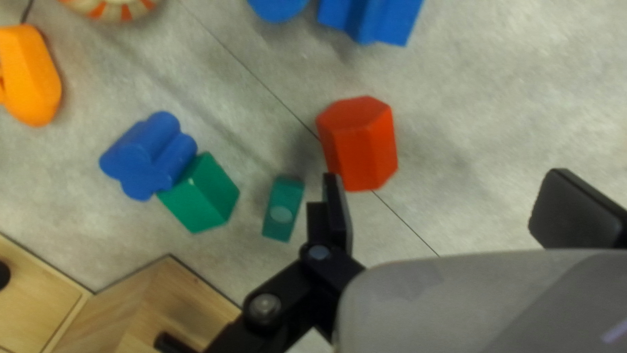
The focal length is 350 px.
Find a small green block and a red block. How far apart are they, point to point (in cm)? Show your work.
Small green block: at (282, 208), depth: about 23.1 cm
Red block: at (358, 144), depth: about 18.1 cm
Gap in the image plane: about 5.6 cm
Depth gap = 23.1 - 18.1 = 5.0 cm
Total distance = sqrt(gap in the image plane^2 + depth gap^2) = sqrt(5.6^2 + 5.0^2) = 7.5 cm
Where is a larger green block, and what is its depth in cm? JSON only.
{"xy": [201, 193], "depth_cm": 22.4}
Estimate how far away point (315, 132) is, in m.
0.223
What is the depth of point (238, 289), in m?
0.346
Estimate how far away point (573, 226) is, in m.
0.130
